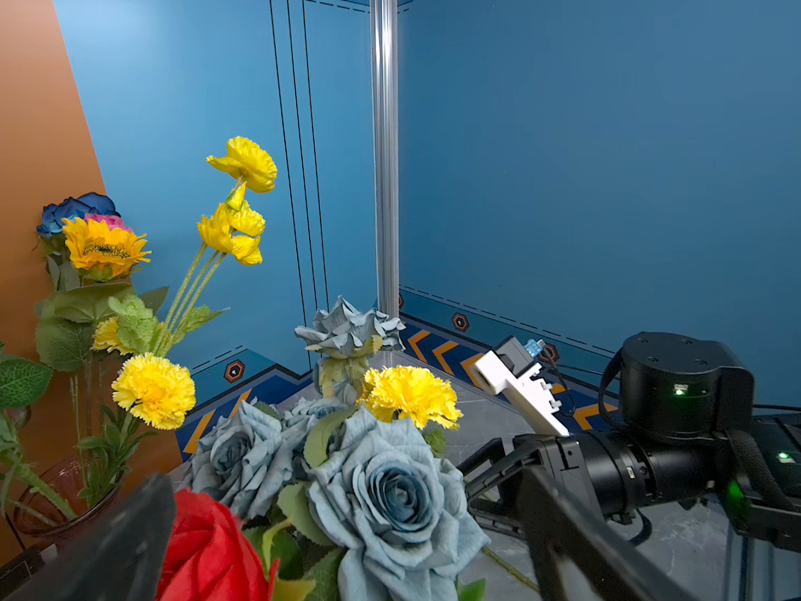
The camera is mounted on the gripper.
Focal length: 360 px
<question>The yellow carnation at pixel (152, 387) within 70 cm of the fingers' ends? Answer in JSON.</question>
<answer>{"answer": true}</answer>
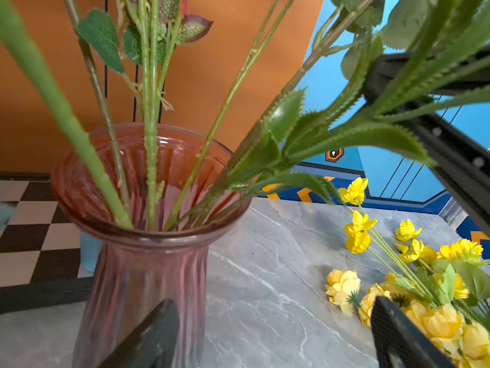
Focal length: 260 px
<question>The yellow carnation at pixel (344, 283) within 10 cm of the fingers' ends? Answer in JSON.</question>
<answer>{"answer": false}</answer>
